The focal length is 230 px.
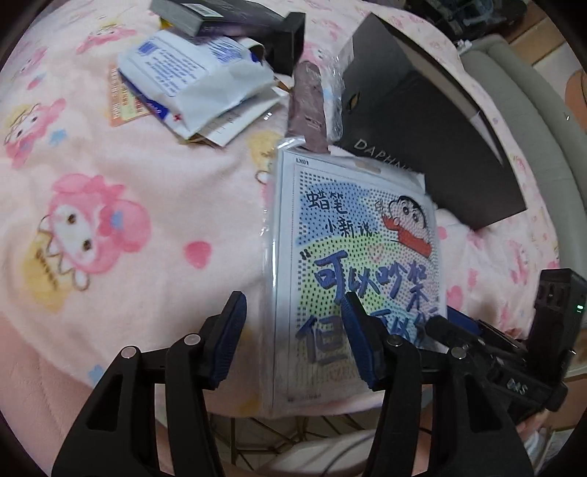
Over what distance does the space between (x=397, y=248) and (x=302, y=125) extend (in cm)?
13.0

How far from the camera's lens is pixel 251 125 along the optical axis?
162mm

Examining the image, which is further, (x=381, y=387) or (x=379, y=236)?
(x=379, y=236)

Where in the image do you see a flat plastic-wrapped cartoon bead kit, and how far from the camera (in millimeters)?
(360, 239), 160 millimeters

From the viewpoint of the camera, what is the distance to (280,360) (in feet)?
0.40

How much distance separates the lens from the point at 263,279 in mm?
133

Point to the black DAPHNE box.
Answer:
(421, 128)

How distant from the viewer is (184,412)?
0.149 feet

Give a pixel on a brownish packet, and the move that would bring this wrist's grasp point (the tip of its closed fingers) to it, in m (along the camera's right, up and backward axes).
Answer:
(308, 106), offset (0.015, 0.157, -0.055)

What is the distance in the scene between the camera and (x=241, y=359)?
11.7 centimetres

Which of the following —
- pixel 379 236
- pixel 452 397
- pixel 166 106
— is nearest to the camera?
pixel 452 397

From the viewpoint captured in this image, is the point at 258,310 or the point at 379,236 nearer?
the point at 258,310

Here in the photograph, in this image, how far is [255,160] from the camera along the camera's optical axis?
6.12 inches

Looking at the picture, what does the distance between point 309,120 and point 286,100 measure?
0.04 meters

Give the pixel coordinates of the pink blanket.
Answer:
[128, 176]

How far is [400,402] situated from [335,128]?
0.700 ft

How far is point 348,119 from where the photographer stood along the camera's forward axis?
0.18 m

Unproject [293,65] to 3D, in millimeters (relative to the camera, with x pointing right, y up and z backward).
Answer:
(1, 194, -200)

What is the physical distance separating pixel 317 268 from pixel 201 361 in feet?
0.30

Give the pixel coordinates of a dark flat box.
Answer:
(234, 22)

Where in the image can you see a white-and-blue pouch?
(191, 76)

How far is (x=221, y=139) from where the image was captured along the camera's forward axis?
14.4 centimetres

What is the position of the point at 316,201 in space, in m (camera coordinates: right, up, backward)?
(0.016, 0.025, -0.153)
